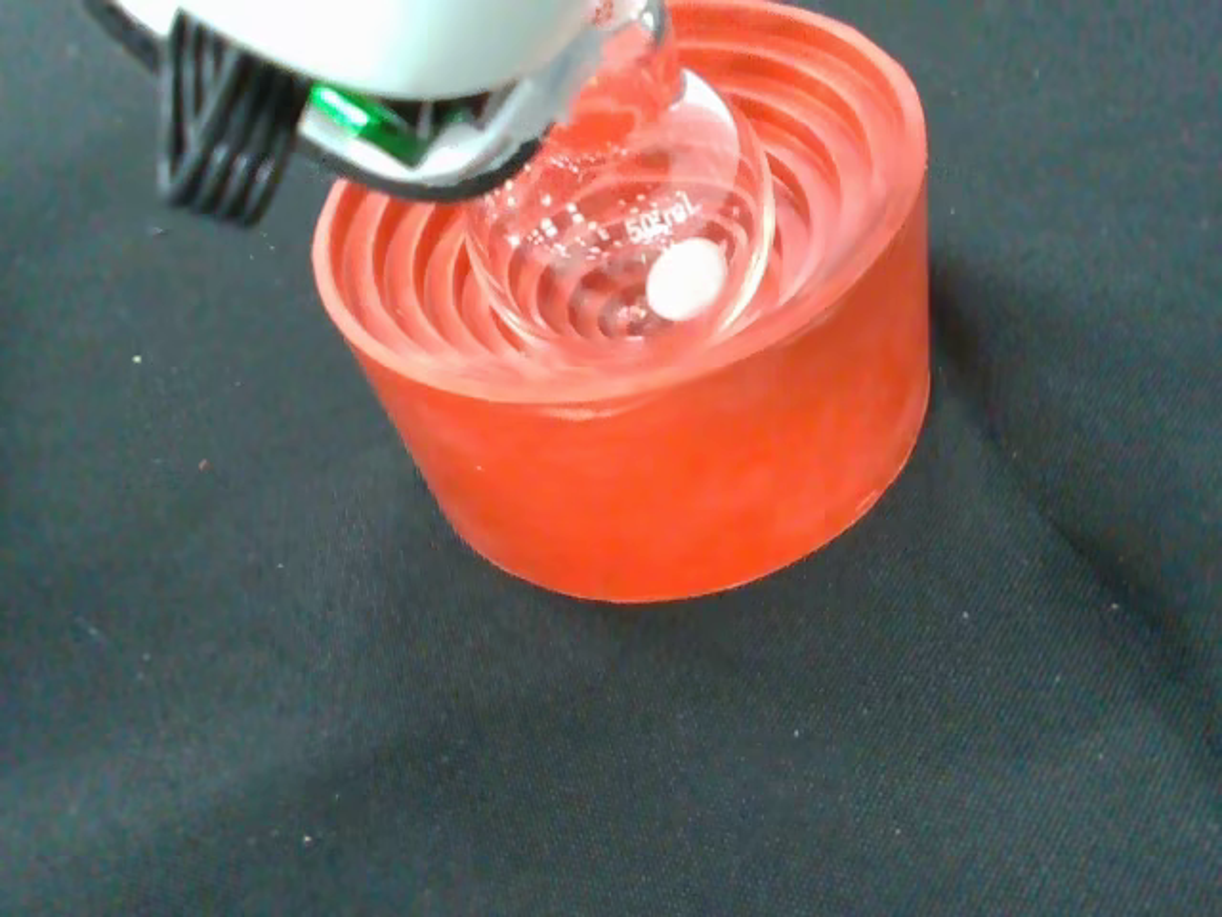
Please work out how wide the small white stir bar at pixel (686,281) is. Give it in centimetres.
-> 1.3cm
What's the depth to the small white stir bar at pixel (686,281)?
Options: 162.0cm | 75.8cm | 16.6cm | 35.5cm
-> 16.6cm
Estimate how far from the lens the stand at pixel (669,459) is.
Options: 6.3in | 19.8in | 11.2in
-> 6.3in
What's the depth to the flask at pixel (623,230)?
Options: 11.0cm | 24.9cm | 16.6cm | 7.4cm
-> 16.6cm
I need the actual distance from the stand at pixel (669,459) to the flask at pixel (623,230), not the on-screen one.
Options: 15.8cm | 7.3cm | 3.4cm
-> 3.4cm
